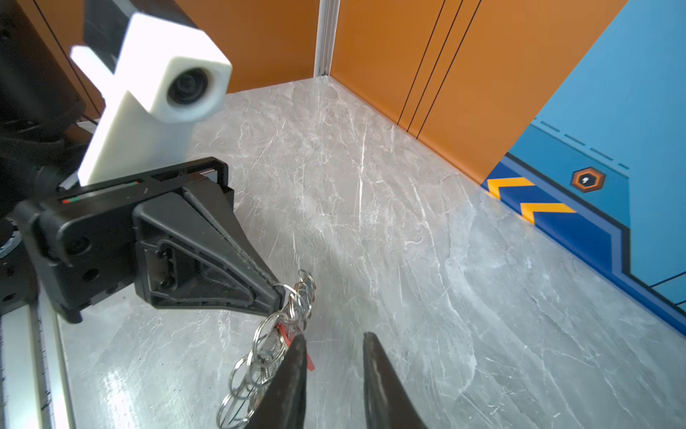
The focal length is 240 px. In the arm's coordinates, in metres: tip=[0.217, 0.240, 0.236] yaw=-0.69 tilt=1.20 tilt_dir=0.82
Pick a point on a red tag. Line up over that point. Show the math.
Red tag: at (282, 326)
Spot straight below the gripper: (300, 405)
Offset right in the picture ≈ -0.021 m
Offset up in the picture ≈ 0.016 m
Picture right, in the arm's axes = (cos(yaw), sin(yaw)) = (cos(-0.69), sin(-0.69)) = (0.771, -0.637)
Picture up, in the arm's axes = (-sin(yaw), cos(yaw)) = (0.637, 0.771)
Move = offset right × picture right + offset up × picture up = -0.021 × (0.771, -0.637) + 0.016 × (0.637, 0.771) = (-0.006, 0.026) m
Goal = tip + move = (0.217, 0.240) + (-0.006, 0.026) = (0.211, 0.266) m
Distance to move = √((-0.006)² + 0.026²) = 0.027 m
Already lined up (within 0.02 m)? 0.027 ≥ 0.02, so no
